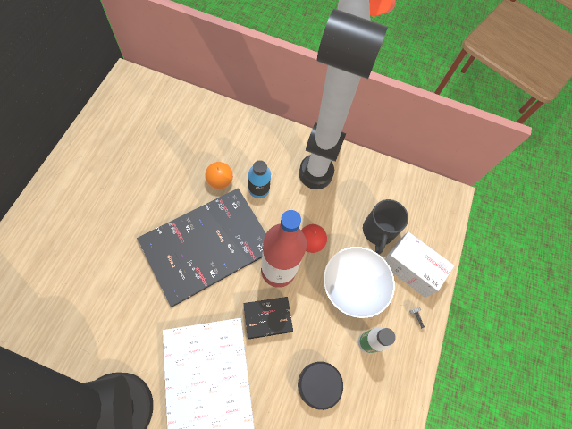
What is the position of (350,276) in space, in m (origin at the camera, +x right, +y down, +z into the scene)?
(0.142, 0.136, 0.873)

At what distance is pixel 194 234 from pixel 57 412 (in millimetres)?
463

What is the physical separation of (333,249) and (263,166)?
0.802 ft

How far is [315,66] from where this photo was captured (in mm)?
874

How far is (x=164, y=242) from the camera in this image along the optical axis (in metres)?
0.861

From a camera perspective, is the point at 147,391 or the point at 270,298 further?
the point at 270,298

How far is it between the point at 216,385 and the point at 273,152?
1.760 feet

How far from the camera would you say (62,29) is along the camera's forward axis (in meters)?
0.829

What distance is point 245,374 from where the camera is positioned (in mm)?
766

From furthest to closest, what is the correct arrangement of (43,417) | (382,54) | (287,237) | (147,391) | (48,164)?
(382,54)
(48,164)
(147,391)
(287,237)
(43,417)

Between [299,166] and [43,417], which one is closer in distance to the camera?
[43,417]

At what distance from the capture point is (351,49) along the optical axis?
0.461 m

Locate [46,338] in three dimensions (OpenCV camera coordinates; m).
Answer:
(-0.469, 0.242, 0.781)

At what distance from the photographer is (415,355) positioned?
2.704ft

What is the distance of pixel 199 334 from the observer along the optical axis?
78.7cm

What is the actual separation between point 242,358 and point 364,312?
26.3cm

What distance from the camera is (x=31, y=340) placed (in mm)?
777
